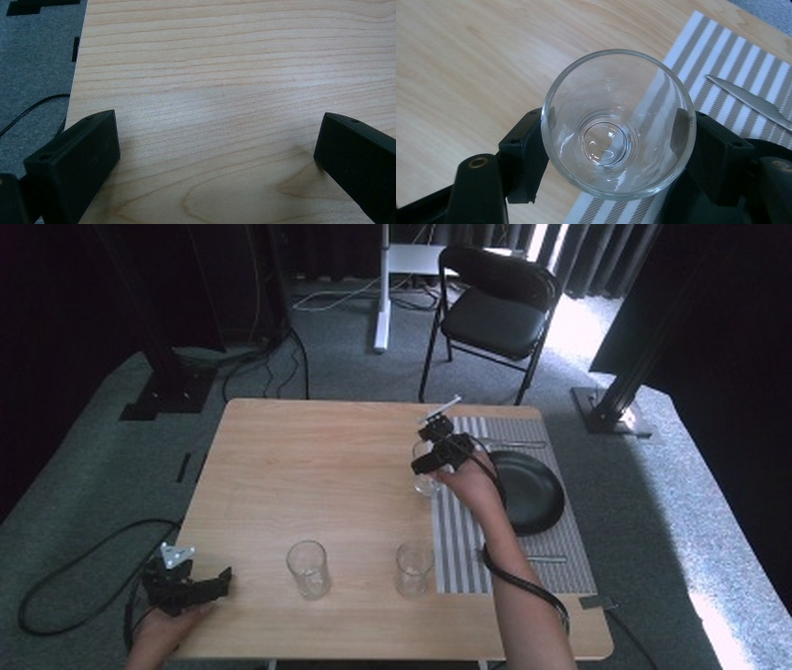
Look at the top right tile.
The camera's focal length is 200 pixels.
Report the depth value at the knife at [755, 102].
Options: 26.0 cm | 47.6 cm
26.0 cm

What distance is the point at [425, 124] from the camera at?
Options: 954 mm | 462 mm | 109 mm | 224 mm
224 mm

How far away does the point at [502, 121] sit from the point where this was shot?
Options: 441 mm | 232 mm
232 mm

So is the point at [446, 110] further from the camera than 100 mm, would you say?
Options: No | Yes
Yes

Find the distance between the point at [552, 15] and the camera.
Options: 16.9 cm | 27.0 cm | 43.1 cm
27.0 cm

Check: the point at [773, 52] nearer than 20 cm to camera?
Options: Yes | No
No

